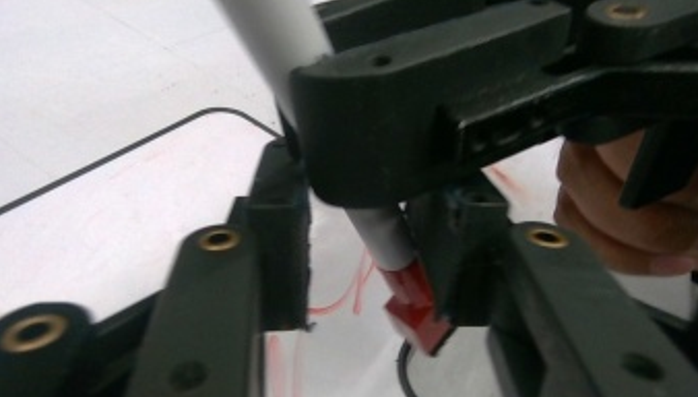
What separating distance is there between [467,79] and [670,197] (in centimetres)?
8.5

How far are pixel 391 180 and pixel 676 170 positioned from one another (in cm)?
7.2

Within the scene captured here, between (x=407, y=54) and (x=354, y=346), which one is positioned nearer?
(x=407, y=54)

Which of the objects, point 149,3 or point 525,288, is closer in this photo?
point 525,288

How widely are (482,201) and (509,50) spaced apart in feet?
0.076

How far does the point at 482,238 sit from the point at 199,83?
0.799 feet

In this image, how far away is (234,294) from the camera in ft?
0.199

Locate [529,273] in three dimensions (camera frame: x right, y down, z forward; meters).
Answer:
(0.025, 0.011, 0.064)

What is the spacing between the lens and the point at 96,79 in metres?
0.252

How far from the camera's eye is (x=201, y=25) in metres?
0.327

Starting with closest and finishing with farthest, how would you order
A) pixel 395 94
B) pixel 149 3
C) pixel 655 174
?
pixel 395 94, pixel 655 174, pixel 149 3

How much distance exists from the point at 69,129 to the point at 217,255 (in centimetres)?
19.7

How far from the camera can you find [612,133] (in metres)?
0.075

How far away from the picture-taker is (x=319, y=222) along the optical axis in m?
0.213

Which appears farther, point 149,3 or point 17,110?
point 149,3

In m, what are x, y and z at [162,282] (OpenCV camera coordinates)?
(-0.072, 0.032, 0.170)

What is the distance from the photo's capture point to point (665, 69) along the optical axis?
0.217 feet

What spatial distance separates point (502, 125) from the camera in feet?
0.225

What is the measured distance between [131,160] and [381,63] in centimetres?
18.6

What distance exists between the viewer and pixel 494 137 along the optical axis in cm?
6.9

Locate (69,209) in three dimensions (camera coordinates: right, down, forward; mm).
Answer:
(-117, 5, 183)

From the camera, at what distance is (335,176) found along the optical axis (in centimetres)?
6.5

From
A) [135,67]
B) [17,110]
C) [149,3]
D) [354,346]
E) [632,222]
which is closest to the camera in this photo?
[632,222]
